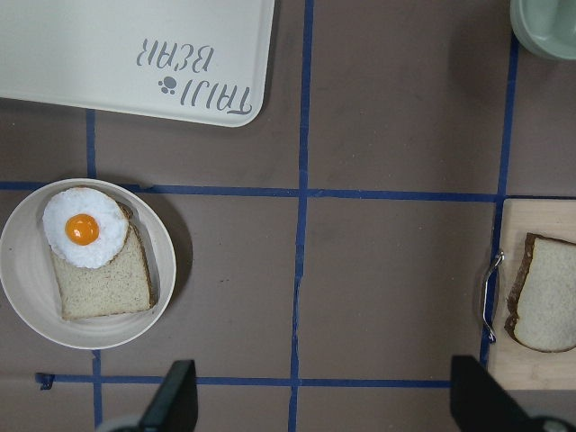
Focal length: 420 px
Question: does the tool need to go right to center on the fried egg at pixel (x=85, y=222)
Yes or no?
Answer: No

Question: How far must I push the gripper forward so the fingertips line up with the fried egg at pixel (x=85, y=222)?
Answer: 30.5 centimeters

